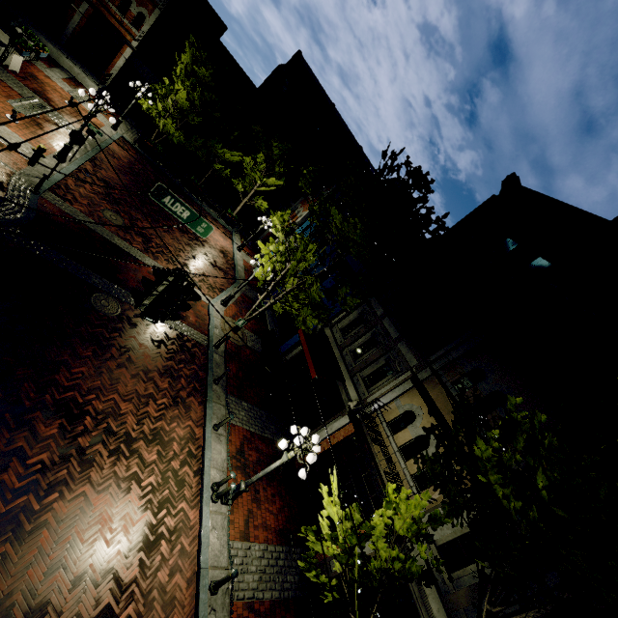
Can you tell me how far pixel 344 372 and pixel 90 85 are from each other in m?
25.7

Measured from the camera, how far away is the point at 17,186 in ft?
35.0

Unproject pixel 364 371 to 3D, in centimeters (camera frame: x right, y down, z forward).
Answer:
(244, 274, 1358)

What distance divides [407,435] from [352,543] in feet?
22.0

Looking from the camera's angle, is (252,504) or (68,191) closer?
(252,504)

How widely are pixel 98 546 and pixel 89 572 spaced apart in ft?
1.42

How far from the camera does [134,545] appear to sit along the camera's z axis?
6.89 metres

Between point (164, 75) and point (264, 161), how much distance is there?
38.6 feet

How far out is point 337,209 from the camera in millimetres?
12664

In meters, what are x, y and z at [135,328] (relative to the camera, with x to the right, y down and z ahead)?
(-6.15, 0.70, 10.96)

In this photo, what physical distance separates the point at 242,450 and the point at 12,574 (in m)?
6.46

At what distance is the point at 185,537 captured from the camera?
7.84 meters

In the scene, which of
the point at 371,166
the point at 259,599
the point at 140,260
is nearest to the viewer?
the point at 259,599

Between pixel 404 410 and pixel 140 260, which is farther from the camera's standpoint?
pixel 140 260

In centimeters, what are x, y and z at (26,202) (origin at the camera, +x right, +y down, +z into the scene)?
(-970, -366, 1061)

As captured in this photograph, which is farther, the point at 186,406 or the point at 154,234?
the point at 154,234

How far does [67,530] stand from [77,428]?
217 centimetres

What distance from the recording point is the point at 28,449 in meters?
6.49

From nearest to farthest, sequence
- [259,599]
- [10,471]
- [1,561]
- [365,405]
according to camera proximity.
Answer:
[1,561], [10,471], [259,599], [365,405]

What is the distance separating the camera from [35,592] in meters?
5.34

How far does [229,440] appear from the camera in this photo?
35.8 feet

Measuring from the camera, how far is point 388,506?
7305 mm

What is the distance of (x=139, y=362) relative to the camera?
10156 millimetres
